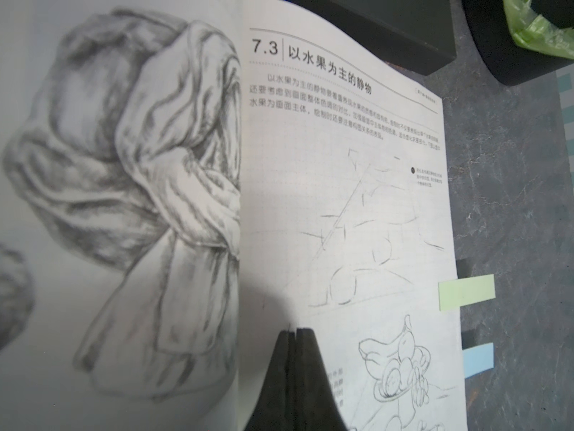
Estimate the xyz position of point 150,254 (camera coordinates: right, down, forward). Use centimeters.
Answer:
(-3.6, 0.9, 6.4)

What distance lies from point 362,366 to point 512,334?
0.770 feet

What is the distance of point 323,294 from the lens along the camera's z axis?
0.374 feet

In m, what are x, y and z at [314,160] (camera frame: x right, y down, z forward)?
(0.014, -0.025, 0.116)

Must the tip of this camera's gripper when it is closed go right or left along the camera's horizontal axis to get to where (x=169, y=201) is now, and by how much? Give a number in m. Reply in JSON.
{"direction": "left", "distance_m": 0.034}

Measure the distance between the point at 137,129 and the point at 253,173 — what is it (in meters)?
0.046

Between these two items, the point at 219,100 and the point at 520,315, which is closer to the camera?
the point at 219,100

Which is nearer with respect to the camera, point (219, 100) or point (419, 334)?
point (219, 100)

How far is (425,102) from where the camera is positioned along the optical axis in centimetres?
18.1

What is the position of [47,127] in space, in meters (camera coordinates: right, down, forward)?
(-0.055, -0.019, 0.056)

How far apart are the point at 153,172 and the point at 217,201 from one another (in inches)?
0.74

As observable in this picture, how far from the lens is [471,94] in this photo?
9.80 inches

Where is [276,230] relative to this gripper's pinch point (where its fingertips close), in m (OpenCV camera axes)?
(-0.007, -0.042, 0.006)

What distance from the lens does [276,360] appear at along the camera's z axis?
78mm

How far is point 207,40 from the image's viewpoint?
0.247ft

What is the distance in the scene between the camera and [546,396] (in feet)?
0.916

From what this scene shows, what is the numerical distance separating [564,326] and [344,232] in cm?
43.7

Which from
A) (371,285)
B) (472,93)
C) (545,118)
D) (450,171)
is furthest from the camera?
(545,118)

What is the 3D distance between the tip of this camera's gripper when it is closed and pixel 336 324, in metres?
0.030

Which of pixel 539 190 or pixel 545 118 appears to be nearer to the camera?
pixel 539 190

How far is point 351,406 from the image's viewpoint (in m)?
0.124

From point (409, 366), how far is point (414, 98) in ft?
0.557

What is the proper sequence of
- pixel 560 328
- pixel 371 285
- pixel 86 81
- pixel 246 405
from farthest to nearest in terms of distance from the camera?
1. pixel 560 328
2. pixel 371 285
3. pixel 246 405
4. pixel 86 81

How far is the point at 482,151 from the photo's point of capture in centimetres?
25.1

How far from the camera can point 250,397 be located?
93 mm

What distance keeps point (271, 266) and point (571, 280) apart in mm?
524

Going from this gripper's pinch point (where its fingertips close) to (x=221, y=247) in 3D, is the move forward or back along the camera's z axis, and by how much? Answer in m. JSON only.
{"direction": "back", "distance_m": 0.021}
